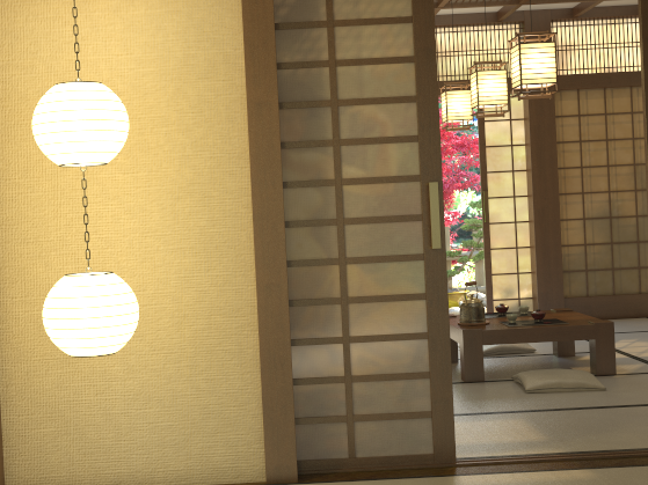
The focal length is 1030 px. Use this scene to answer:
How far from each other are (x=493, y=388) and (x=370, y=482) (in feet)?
7.57

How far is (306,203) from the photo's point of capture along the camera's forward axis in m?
4.68

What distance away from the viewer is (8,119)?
14.6 ft

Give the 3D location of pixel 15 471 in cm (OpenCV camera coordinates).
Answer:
(-137, 102, 450)

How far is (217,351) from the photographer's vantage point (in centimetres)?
455

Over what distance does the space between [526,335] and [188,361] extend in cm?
303

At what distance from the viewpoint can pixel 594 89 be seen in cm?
1007

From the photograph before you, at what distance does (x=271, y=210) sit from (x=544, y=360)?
12.4 feet

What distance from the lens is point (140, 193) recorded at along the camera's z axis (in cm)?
450

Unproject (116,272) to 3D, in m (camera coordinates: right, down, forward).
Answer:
(-0.92, 0.13, 4.51)

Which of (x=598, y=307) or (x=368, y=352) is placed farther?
(x=598, y=307)

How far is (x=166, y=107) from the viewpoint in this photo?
14.8 feet

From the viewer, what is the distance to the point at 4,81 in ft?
14.6

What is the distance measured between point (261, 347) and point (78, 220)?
3.24 feet

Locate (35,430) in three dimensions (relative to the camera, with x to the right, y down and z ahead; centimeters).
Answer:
(-128, 83, 450)

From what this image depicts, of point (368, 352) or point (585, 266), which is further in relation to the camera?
point (585, 266)

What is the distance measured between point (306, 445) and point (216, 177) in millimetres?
1292

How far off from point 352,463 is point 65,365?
138cm

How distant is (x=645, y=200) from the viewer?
10.1 metres

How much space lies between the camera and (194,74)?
451cm

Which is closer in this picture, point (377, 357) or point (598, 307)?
point (377, 357)
